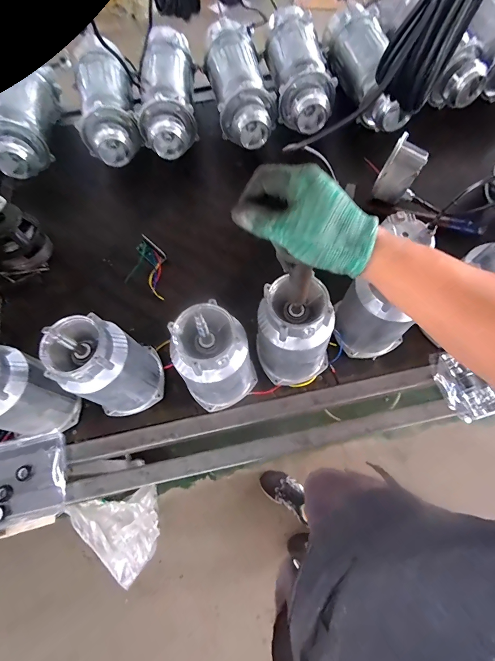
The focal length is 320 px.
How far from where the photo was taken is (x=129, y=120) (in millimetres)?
799

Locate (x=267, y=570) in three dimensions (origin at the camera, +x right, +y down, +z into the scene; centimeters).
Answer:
(7.5, 92.2, 123.4)

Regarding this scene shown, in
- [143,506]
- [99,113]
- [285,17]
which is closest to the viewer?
[99,113]

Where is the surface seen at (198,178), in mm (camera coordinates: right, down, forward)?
(-135, -419, 886)

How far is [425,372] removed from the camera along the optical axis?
0.621 metres

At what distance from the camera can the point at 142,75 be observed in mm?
848

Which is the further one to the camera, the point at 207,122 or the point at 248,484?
the point at 248,484

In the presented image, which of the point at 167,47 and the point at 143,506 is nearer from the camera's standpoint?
the point at 167,47

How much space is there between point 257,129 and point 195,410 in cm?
71.6

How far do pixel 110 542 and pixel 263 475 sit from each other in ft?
1.871

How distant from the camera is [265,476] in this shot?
4.163 ft

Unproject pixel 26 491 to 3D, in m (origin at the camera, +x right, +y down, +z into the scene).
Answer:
(-0.411, 0.298, 0.595)

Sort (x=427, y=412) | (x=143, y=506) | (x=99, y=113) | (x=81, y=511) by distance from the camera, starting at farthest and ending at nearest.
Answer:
(x=143, y=506) → (x=81, y=511) → (x=99, y=113) → (x=427, y=412)

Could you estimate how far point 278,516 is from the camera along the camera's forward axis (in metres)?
1.265

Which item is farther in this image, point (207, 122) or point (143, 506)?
point (143, 506)

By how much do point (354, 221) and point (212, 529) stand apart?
136.5 centimetres

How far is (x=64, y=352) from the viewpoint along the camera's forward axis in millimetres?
474

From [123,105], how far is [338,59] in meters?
0.602

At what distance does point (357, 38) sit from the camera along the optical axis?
841 mm

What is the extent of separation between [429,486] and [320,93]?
1.300 meters

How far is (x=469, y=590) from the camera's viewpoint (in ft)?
0.681

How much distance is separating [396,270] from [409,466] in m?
1.152

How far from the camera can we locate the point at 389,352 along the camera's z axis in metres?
0.635
